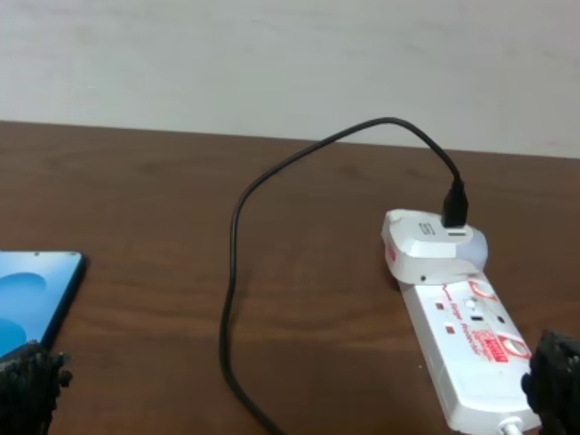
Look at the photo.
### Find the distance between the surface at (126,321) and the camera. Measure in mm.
That's 328 millimeters.

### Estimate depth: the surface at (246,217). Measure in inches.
Estimated at 17.8 inches.

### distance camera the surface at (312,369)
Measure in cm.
30.7 centimeters from the camera.

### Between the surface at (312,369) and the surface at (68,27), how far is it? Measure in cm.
approx 47.1 centimeters

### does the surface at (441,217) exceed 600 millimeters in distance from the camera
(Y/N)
N

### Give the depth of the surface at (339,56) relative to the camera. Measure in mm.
Roughly 558 millimeters from the viewpoint.

